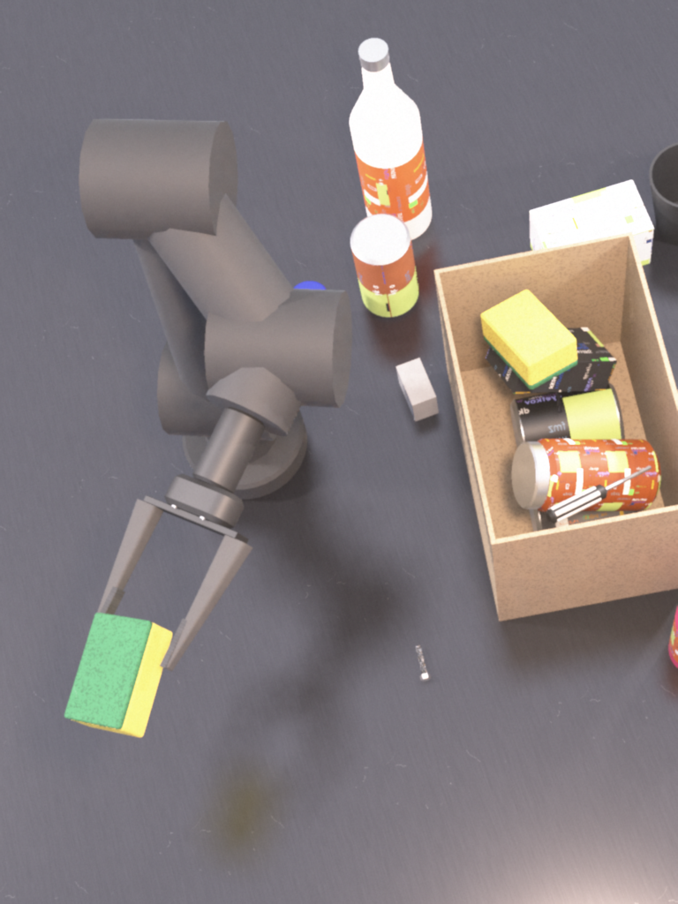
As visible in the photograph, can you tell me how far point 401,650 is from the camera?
5.240ft

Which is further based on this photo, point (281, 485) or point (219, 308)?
point (281, 485)

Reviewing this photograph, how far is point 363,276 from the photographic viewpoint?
1.700 m

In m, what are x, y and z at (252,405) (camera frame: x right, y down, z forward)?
(-0.075, -0.040, 1.317)

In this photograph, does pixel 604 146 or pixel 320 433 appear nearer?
pixel 320 433

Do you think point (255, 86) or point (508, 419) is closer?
point (508, 419)

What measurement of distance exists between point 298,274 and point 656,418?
18.79 inches

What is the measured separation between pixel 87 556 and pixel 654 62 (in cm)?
90.8

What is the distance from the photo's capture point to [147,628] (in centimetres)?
129.6

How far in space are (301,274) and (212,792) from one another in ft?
2.016

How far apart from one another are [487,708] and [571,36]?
2.828 feet

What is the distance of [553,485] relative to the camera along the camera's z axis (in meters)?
1.467

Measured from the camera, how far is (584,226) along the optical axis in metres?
1.698

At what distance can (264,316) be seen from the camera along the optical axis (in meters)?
1.321

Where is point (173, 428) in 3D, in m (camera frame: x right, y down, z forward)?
(-0.171, -0.024, 1.577)

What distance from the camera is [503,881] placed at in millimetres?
1486

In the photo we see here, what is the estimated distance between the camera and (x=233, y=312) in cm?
132.0

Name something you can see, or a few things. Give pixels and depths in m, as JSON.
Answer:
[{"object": "sponge", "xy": [118, 674], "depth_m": 1.291}]
